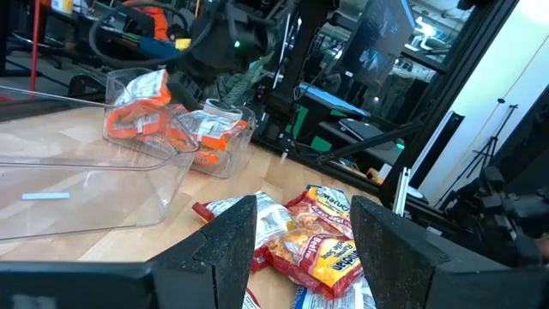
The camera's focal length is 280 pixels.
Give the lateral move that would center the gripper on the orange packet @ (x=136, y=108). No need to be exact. 24 centimeters to the left
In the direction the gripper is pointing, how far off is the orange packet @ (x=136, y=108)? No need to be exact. 36 centimeters
